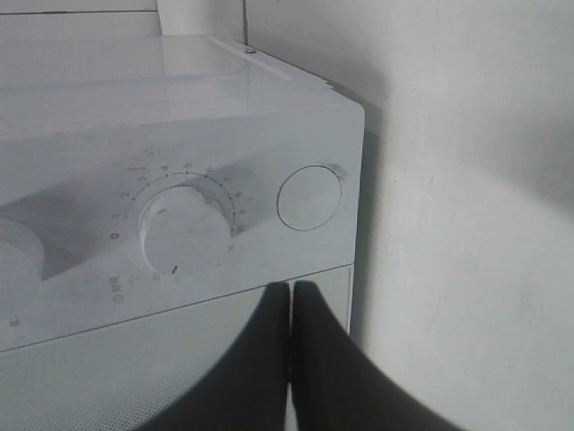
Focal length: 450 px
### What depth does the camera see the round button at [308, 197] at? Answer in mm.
Around 224 mm.

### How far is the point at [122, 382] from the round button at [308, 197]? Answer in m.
Just about 0.133 m.

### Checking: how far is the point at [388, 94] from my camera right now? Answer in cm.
Maybe 22.5 cm.

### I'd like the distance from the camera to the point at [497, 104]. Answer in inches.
Somewhere near 6.4 in.

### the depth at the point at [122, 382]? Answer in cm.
Around 22.9 cm.

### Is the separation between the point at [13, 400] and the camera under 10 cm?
No.

